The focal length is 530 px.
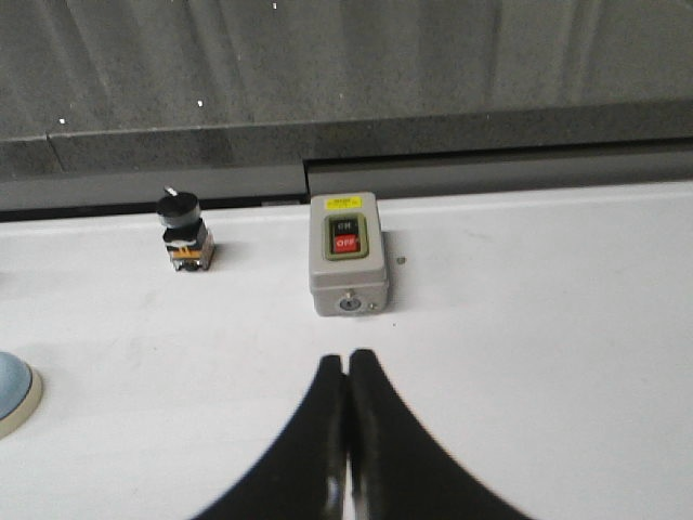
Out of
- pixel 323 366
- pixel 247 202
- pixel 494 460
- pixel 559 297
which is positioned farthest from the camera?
pixel 247 202

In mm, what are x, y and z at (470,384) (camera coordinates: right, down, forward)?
(88, 94, 368)

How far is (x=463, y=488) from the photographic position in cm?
6.6

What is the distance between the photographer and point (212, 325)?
424 mm

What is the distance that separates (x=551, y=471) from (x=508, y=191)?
294mm

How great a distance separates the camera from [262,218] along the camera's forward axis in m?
0.526

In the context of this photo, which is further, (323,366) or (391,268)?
(391,268)

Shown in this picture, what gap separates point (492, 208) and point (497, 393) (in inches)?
8.26

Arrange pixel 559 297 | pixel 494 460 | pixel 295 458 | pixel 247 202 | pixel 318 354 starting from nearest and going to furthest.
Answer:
pixel 295 458 < pixel 494 460 < pixel 318 354 < pixel 559 297 < pixel 247 202

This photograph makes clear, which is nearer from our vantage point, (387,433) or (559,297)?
(387,433)

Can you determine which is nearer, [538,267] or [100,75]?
[538,267]

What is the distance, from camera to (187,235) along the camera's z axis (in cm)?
44.3

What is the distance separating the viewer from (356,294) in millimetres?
404

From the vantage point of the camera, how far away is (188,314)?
0.433 meters

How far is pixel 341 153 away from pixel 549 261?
207mm

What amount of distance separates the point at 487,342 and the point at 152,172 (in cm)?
33.9

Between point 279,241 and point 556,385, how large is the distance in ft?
0.864

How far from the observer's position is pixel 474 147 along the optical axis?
0.493m

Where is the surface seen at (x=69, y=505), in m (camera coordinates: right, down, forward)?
(-0.164, 0.155, 0.323)

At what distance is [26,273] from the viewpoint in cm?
48.5

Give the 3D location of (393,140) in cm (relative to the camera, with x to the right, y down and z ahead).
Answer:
(4.6, -9.8, 48.6)

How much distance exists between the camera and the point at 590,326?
0.399 meters

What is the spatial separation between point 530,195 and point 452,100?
125mm
